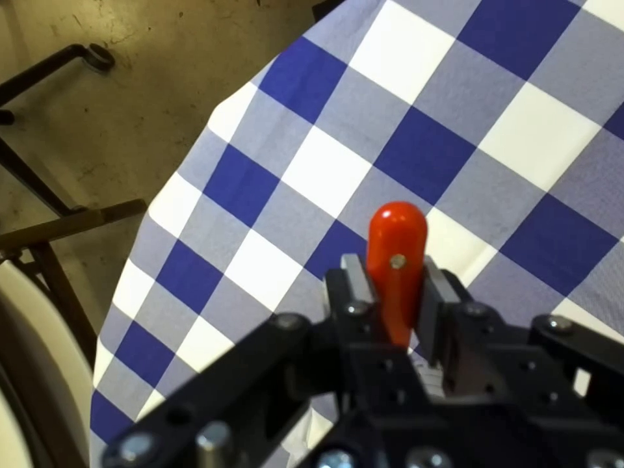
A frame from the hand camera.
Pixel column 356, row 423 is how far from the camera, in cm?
Roughly 9.2 centimetres
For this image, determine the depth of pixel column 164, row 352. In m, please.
Roughly 0.380 metres
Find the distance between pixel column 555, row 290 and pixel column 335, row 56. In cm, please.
Roughly 18.7 centimetres
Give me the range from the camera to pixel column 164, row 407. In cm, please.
Roughly 9.0 centimetres
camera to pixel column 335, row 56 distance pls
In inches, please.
Roughly 11.3 inches
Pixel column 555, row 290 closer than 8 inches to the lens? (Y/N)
N
